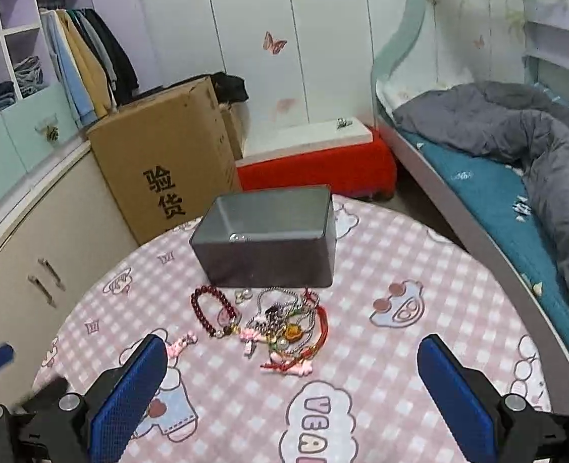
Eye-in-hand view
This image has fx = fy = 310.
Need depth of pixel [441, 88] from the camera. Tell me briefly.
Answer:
Approximately 4.9ft.
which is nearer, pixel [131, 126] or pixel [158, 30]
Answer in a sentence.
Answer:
Pixel [131, 126] is closer.
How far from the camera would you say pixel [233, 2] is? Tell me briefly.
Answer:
Approximately 4.1ft.
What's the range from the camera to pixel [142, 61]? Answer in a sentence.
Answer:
I'd estimate 4.3ft.
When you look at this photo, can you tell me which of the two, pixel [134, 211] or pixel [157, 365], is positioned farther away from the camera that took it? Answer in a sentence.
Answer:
Pixel [134, 211] is more distant.
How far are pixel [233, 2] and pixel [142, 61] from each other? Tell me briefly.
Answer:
Close to 1.8ft.
